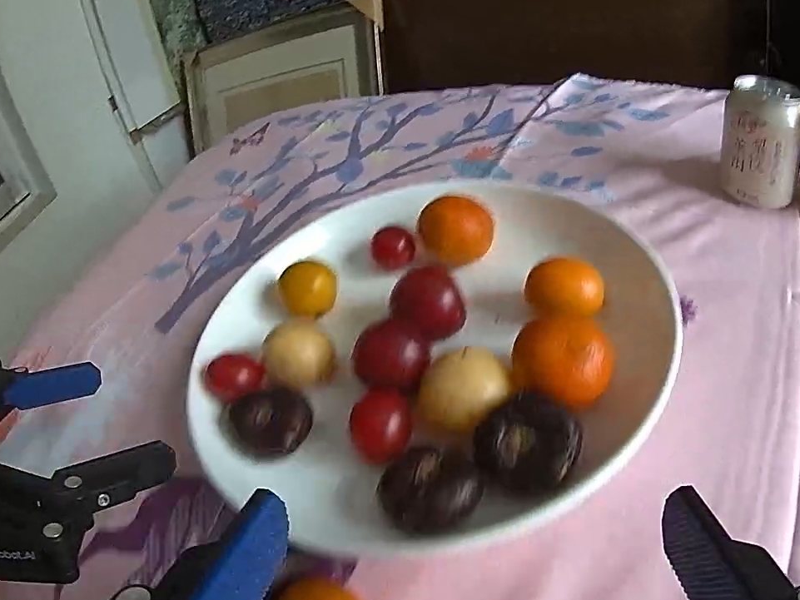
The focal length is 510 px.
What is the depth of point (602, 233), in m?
0.289
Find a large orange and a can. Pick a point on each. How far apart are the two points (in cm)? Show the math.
Large orange: pixel (563, 359), depth: about 21.0 cm
Can: pixel (762, 111), depth: about 28.4 cm
Offset across the image: about 23.3 cm
Depth offset = 28.4 - 21.0 = 7.4 cm
Distance = sqrt(offset across the image^2 + depth offset^2) = sqrt(23.3^2 + 7.4^2) = 24.4 cm
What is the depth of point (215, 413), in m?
0.240
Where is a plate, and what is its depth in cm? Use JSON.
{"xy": [328, 483], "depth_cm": 22.4}
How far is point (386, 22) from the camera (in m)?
1.028
